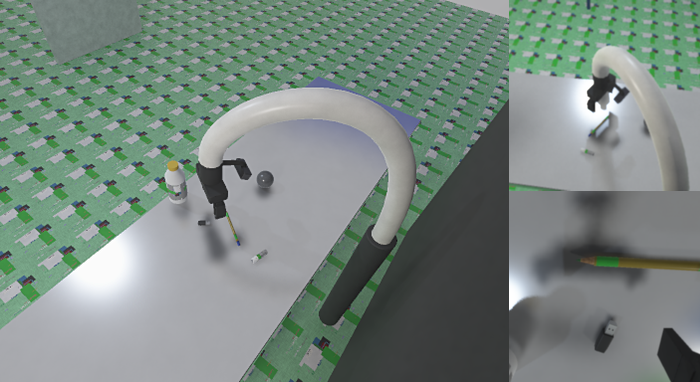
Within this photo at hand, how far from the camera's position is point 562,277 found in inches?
6.66

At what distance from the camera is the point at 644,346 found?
203 millimetres

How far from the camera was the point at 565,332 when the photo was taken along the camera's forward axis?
0.19 m

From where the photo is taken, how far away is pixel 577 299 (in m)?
0.18

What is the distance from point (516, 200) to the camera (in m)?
0.14

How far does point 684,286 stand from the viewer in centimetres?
18.0

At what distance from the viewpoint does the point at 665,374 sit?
0.723 feet
